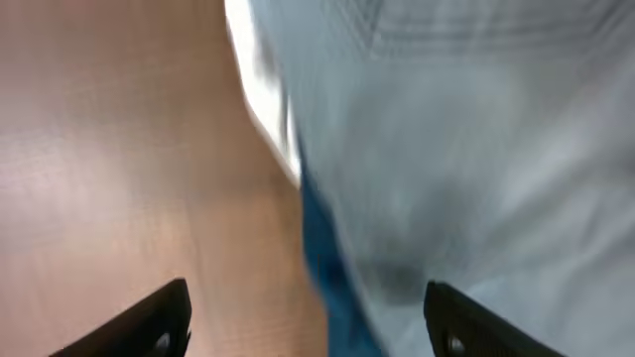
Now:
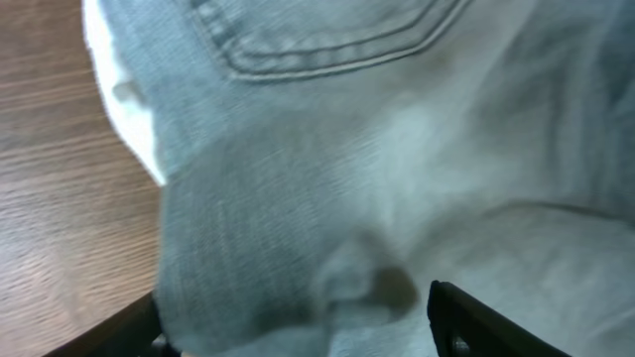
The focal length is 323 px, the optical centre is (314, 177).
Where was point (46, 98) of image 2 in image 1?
[182, 74]
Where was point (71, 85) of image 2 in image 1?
[204, 61]
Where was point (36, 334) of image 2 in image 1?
hidden
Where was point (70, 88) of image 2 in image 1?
[204, 64]
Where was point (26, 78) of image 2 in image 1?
[168, 55]
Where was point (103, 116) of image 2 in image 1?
[230, 92]
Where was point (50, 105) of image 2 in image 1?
[185, 80]
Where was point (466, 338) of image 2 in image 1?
on the gripper
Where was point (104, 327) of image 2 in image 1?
on the gripper
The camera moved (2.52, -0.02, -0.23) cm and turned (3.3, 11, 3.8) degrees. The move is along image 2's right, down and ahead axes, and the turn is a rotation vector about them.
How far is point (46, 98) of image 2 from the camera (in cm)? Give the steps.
Match in image 1: (182, 74)
Lens distortion: small
Corrected for the turn = (182, 74) rotated by (-3.3, -11, -3.8) degrees = (99, 96)
Shift in x = 99 - 46 = 53 px
Pixels from centre = 99 - 314 = -215 px
Depth = (focal length * move right - pixels from centre * move ahead) / shift = (323 * 2.52 - (-215) * (-0.23)) / 53 = (813.96 - 49.45) / 53 = 764.51 / 53 = 14.4 cm
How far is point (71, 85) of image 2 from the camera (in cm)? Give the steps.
Match in image 1: (204, 61)
Lens distortion: small
Corrected for the turn = (204, 61) rotated by (-3.3, -11, -3.8) degrees = (124, 82)
Shift in x = 124 - 71 = 53 px
Pixels from centre = 124 - 314 = -190 px
Depth = (focal length * move right - pixels from centre * move ahead) / shift = (323 * 2.52 - (-190) * (-0.23)) / 53 = (813.96 - 43.7) / 53 = 770.26 / 53 = 14.5 cm
